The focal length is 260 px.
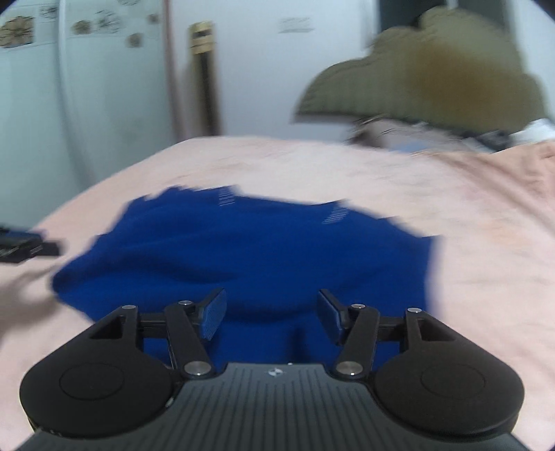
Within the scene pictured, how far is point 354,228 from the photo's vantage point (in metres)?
0.325

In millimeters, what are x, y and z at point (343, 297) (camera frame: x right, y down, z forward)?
(57, 55, 214)

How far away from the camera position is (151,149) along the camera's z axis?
129.3 cm

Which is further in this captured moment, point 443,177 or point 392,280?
point 443,177

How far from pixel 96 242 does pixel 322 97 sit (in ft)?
4.384

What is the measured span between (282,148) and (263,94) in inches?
36.33

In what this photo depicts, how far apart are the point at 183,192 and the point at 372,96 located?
123.7cm

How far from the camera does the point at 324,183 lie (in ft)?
1.502

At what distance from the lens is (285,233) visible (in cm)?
31.0

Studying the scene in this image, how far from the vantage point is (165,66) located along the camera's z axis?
3.967 feet

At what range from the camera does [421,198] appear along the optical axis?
0.395m

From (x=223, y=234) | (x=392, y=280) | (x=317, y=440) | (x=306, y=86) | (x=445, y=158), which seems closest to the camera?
(x=317, y=440)

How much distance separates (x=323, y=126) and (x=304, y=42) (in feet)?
1.682

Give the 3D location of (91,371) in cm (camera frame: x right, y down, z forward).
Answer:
(-4.6, 3.4, 4.5)

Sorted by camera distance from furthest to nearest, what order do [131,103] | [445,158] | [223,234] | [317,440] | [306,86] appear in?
[306,86]
[131,103]
[445,158]
[223,234]
[317,440]

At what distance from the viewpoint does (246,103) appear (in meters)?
1.392

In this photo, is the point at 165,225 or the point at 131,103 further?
the point at 131,103

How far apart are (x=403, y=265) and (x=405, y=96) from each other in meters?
1.313

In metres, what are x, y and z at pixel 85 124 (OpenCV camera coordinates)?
(-0.822, -0.465, 0.809)

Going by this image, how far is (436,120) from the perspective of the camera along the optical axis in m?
1.165

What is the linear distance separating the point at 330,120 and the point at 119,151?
3.772 feet

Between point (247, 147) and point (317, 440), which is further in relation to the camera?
point (247, 147)

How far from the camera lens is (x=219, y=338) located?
0.600 feet
